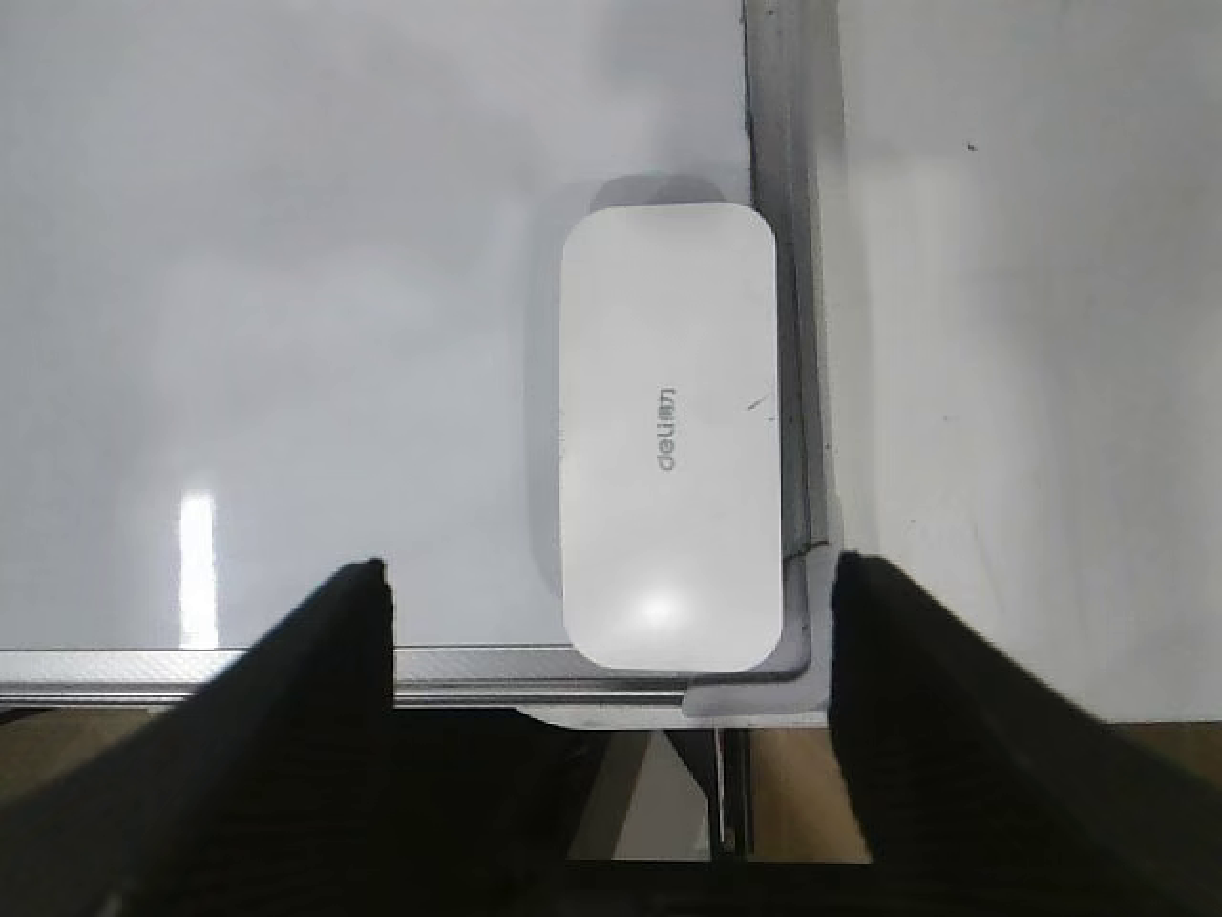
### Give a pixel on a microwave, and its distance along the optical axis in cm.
This photo doesn't show any microwave.

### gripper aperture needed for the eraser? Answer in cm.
Approx. 6.3 centimetres.

